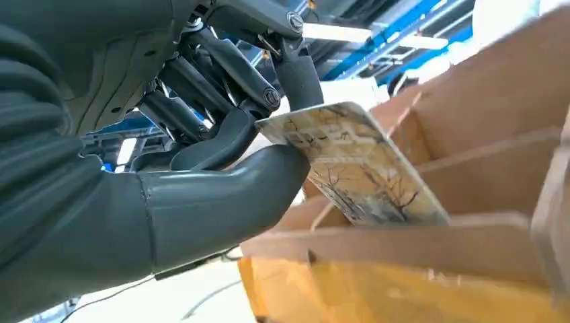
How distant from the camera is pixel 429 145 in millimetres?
220

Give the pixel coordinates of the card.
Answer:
[350,165]
